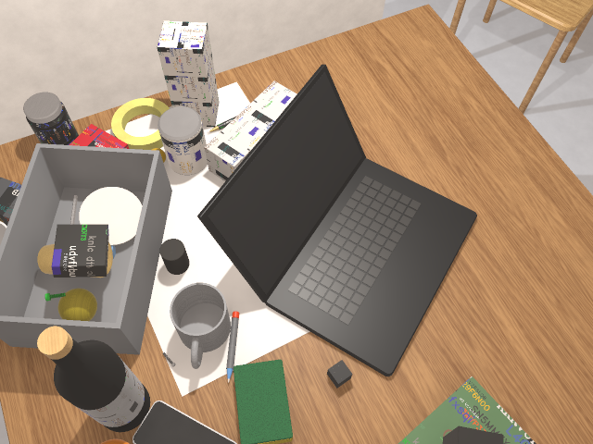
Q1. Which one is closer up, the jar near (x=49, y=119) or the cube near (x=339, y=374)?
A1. cube

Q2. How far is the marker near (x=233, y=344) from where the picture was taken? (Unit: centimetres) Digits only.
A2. 88.5

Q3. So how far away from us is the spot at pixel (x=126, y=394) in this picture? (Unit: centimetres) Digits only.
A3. 73.3

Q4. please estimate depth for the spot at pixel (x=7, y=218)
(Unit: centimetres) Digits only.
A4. 92.5

